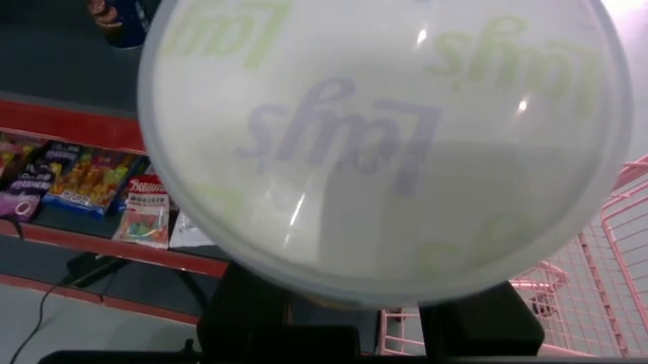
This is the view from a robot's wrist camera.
Question: distance camera pixel [56, 203]
Answer: ~30.5 in.

Question: Range to pixel [21, 305]?
Answer: ~44.8 in.

Question: How far off is pixel [59, 59] from whoever took this picture?
Answer: ~17.5 in.

